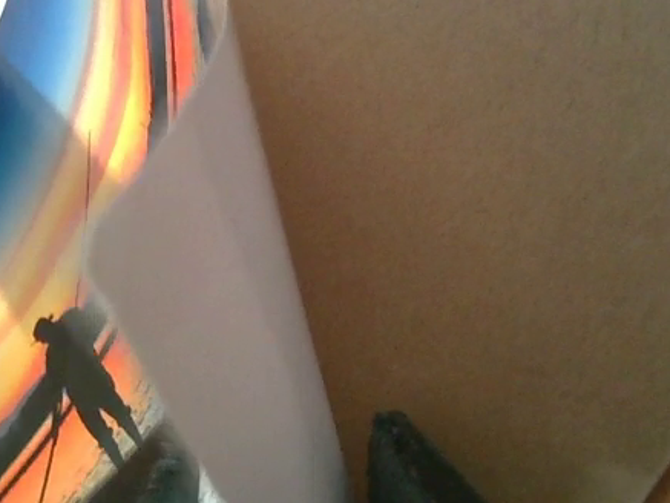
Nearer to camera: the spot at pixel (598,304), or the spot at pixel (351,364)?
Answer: spot at pixel (598,304)
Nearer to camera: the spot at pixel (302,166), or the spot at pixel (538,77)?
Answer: spot at pixel (538,77)
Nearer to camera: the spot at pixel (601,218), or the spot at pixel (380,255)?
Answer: spot at pixel (601,218)
